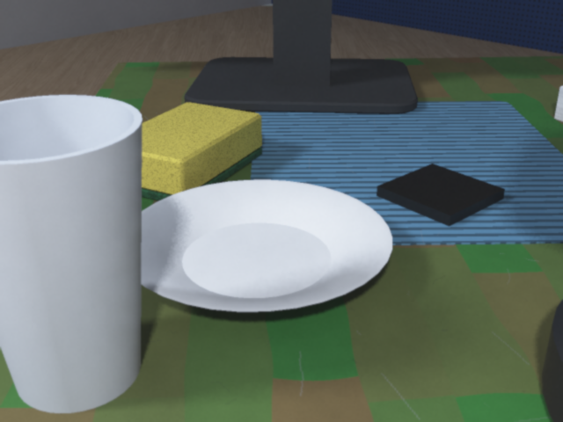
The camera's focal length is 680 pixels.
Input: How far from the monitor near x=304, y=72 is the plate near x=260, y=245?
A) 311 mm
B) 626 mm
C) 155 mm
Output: A
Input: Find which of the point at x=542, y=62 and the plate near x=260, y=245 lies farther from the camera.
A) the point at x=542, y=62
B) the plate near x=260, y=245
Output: A
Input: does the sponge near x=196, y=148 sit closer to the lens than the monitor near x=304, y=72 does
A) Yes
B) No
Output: A
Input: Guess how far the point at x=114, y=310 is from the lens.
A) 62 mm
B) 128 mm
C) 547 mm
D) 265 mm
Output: D
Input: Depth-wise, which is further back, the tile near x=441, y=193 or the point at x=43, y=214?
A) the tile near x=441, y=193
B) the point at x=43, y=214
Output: A
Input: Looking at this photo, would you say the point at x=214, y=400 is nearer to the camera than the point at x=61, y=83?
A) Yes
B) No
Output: A
